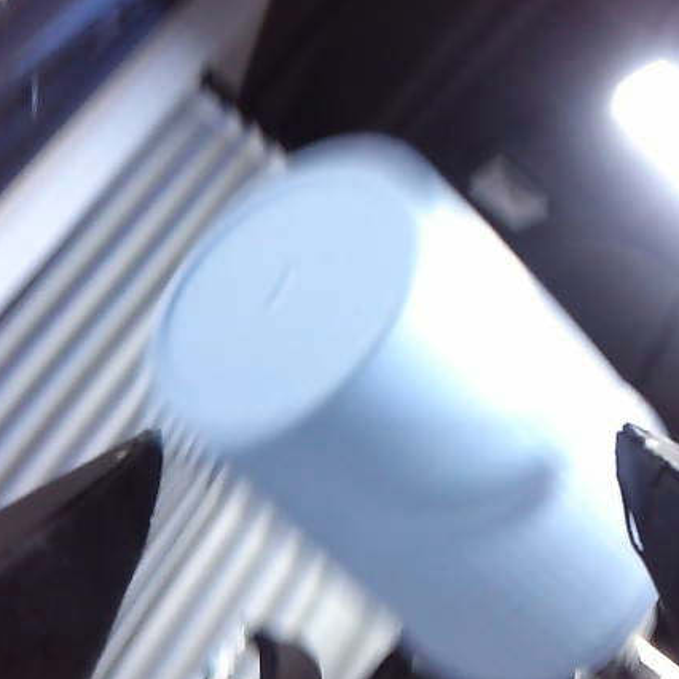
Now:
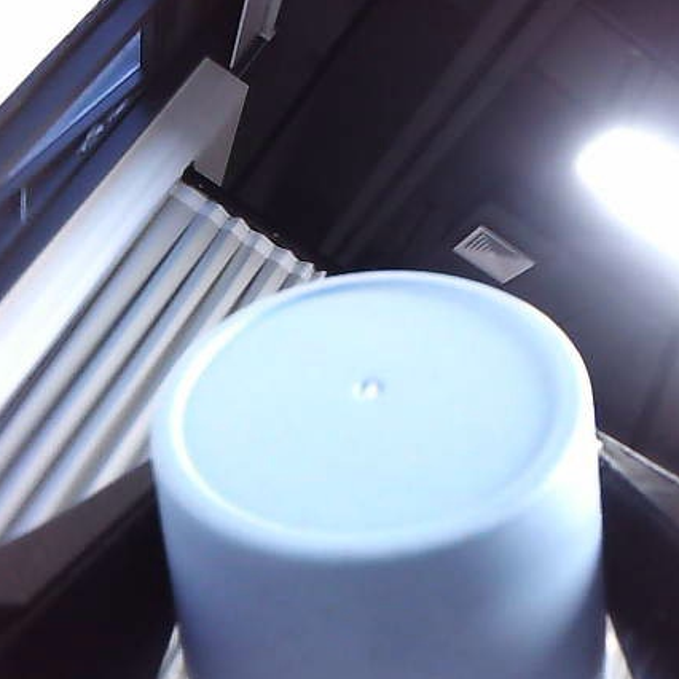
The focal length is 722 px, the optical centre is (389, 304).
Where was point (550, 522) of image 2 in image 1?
moved
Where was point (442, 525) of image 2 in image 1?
moved
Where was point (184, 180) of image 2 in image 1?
[199, 91]
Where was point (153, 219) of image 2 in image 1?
[166, 127]
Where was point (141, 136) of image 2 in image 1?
[159, 38]
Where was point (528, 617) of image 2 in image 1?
moved
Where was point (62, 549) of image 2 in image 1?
on the gripper
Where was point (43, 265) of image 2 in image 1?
[52, 164]
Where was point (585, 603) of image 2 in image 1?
moved
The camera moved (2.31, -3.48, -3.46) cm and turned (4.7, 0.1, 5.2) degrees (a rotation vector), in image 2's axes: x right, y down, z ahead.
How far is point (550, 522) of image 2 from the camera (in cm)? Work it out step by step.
In image 1: it moved, so can't triangulate
Estimated depth ≈ 8.2 cm
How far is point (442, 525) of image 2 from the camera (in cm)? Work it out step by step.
In image 1: it moved, so can't triangulate
Estimated depth ≈ 7.8 cm
